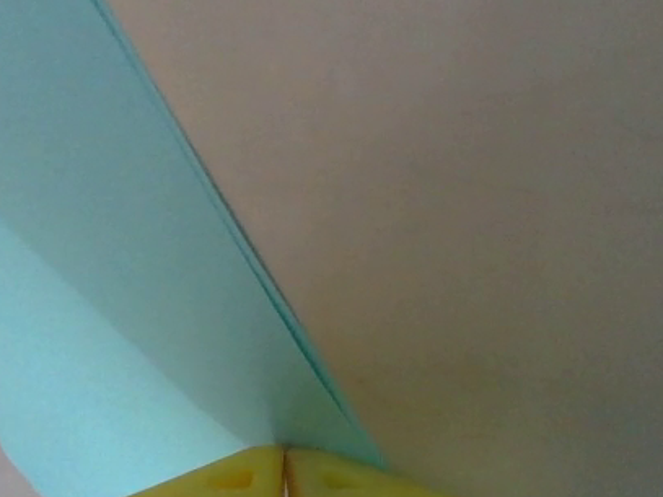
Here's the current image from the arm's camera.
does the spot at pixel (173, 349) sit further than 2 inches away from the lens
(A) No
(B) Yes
B
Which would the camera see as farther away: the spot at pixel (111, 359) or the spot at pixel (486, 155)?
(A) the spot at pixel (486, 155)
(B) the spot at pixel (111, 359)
B
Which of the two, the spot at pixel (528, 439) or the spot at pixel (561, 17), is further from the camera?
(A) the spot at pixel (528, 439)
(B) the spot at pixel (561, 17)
A
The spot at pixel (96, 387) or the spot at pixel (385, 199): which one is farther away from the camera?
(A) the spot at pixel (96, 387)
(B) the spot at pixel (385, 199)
A
